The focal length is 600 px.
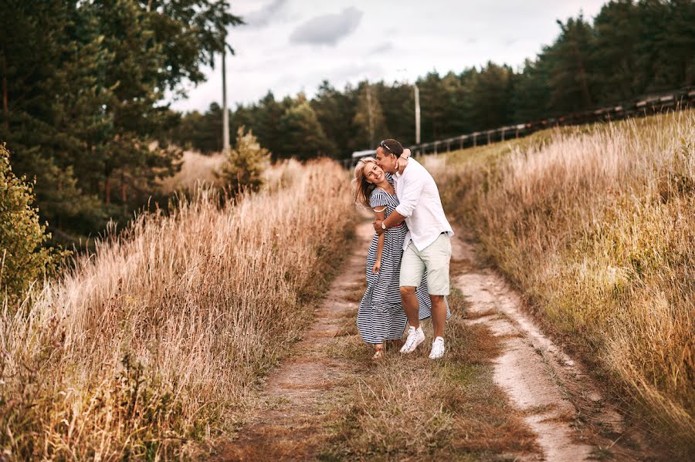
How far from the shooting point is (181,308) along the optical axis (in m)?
5.49

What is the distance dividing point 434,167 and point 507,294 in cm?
1330

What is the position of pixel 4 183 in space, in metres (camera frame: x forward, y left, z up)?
(5.98, 3.45, 0.47)

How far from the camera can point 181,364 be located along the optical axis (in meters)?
4.14

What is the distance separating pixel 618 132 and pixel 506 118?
5599 cm

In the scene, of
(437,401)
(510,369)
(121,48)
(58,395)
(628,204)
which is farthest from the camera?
(121,48)

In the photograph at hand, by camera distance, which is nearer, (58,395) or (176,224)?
(58,395)

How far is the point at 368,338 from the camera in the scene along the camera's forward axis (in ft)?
18.1

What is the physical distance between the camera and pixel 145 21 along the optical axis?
17812 mm

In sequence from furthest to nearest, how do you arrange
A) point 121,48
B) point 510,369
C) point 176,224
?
point 121,48, point 176,224, point 510,369

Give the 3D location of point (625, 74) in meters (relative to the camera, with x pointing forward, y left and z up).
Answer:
(43.97, -20.50, 11.58)

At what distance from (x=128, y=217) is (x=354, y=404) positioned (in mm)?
12306

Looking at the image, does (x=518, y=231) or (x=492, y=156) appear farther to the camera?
(x=492, y=156)

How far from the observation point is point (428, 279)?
5215mm

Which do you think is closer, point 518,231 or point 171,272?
point 171,272

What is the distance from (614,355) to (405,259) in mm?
1837

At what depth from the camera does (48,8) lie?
41.4 ft

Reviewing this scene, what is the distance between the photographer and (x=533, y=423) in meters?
3.97

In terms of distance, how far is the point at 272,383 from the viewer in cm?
505

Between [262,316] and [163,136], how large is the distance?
15.0 meters

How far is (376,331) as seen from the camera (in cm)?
552

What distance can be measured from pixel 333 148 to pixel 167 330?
62447mm

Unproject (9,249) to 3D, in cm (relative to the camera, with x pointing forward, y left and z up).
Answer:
(605, 343, -19)
